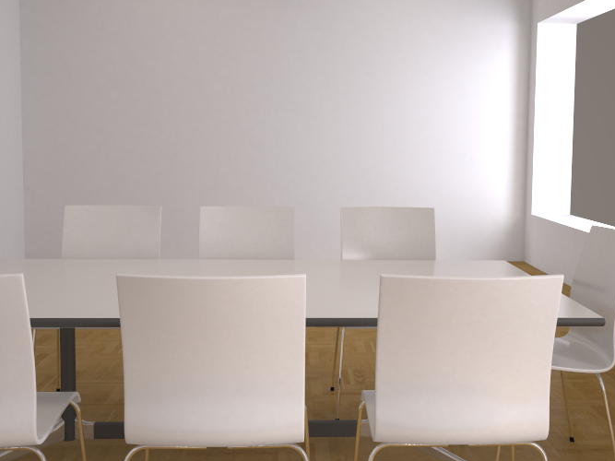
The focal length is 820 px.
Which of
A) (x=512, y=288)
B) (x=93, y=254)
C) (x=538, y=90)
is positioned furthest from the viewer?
(x=538, y=90)

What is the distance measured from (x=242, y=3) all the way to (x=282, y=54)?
65cm

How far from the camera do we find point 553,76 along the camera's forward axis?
8.15m

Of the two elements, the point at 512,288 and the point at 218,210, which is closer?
the point at 512,288

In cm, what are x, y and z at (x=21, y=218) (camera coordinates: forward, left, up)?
(839, 289, 12)

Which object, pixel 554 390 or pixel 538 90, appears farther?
pixel 538 90

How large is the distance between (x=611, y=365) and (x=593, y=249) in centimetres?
55

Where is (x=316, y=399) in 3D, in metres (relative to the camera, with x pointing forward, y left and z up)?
(4.01, -0.05, -0.82)

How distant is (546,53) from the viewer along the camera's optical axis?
8.12m

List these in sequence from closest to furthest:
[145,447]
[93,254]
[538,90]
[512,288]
[512,288]
[145,447]
[93,254]
[538,90]

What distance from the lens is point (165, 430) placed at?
7.07 feet

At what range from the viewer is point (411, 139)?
332 inches

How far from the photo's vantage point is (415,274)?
3.32 meters

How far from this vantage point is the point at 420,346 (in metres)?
2.13

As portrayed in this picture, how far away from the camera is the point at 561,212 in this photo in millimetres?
8307

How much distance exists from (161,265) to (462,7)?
5807 millimetres

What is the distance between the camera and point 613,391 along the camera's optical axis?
414 centimetres

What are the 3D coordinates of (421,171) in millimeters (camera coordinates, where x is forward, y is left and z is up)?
(8464, -1192, 620)

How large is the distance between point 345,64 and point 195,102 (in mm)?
1576

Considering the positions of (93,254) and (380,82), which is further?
(380,82)

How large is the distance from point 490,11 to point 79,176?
453 centimetres

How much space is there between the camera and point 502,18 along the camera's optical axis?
8299 millimetres

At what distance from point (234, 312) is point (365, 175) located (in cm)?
648
